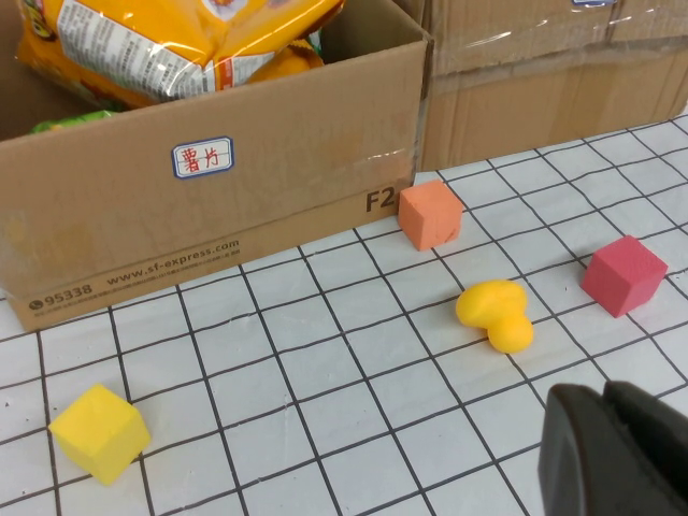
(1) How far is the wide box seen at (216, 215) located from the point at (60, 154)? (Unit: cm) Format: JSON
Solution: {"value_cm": 11.9}
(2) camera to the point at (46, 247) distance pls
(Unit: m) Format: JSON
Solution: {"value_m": 0.389}
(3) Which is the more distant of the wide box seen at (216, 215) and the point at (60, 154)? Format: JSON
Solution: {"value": "wide box seen at (216, 215)"}
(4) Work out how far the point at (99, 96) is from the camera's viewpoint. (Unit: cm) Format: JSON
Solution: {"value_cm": 40.9}
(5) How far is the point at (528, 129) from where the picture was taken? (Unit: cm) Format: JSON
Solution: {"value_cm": 57.3}
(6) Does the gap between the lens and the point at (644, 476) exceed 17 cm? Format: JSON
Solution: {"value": false}
